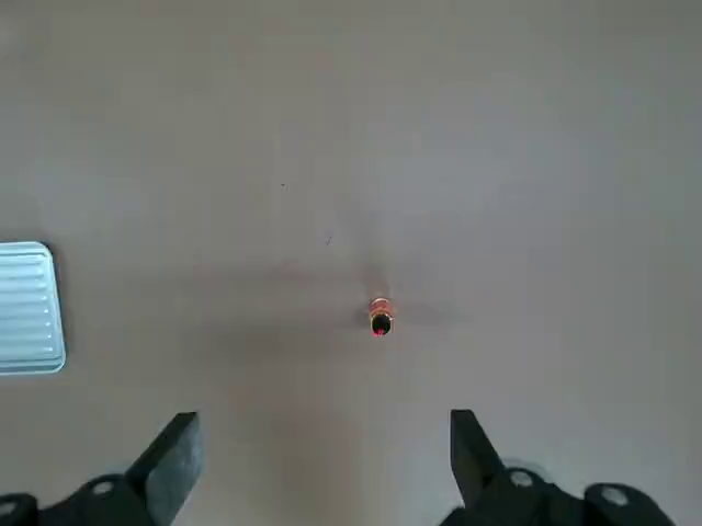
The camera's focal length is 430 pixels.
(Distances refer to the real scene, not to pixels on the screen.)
The segment joining the spot at pixel (461, 95) and the spot at pixel (677, 29) has a length of 27 cm.
The real-world distance between the spot at pixel (327, 253) and the spot at pixel (511, 196) is approximately 26 cm.
The range from the camera to the spot at pixel (327, 253) is 60 cm.
From the lens, the spot at pixel (433, 195) is about 58 cm away.
From the viewpoint of this photo, the spot at pixel (511, 196) is 57 cm away.
Seen from the camera, the spot at pixel (677, 29) lies at a depth of 53 cm.
The depth of the spot at pixel (461, 95) is 56 cm.
